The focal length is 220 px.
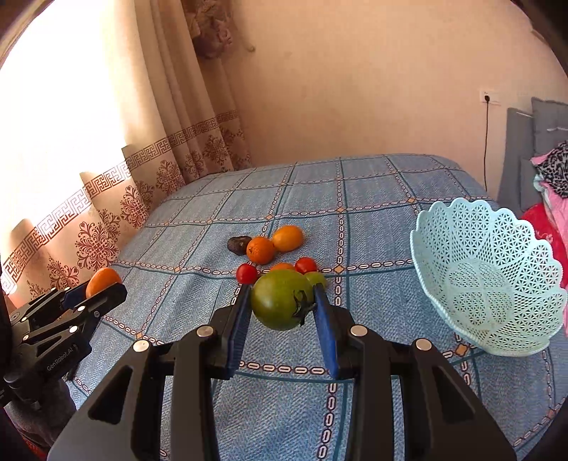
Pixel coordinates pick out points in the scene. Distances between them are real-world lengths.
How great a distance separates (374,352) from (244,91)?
4.211 feet

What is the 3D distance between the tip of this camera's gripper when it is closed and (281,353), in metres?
0.10

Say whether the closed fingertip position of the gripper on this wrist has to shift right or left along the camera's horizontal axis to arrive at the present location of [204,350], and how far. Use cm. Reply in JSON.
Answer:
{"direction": "left", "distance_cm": 2.9}

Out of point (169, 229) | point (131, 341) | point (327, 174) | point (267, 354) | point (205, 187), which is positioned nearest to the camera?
point (267, 354)

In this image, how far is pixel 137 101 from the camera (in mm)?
482

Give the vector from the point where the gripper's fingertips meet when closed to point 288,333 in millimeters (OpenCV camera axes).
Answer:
(6, 67, 80)

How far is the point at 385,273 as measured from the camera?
23.5 centimetres

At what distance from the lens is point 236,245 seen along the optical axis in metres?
0.31

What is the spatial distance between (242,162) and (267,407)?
122.6 cm

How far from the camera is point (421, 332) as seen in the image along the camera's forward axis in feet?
0.54

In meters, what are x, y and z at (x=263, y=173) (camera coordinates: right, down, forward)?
(-0.049, -0.163, 0.571)

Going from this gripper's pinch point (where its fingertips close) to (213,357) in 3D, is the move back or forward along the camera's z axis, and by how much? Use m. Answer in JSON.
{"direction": "back", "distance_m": 0.062}

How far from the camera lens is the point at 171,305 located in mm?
260

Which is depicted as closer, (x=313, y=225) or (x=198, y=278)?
(x=198, y=278)

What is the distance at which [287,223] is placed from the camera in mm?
363

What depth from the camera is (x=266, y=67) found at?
2.975 feet

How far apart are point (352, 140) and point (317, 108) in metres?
0.26

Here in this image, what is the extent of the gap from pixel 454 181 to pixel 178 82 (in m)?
0.95

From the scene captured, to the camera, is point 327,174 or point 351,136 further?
point 351,136

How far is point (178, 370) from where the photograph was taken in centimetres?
5.4

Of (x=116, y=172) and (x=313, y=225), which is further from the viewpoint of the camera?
(x=116, y=172)

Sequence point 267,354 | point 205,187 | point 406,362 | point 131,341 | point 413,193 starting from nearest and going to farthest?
point 406,362 → point 267,354 → point 131,341 → point 413,193 → point 205,187

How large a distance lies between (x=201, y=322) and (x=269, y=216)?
222 millimetres

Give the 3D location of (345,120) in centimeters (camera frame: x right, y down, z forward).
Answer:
(33.6, -60.0, 101.0)

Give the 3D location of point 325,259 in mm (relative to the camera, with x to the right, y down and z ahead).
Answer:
(56, 33, 281)

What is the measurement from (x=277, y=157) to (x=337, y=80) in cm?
57.0

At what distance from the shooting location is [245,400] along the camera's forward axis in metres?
0.16
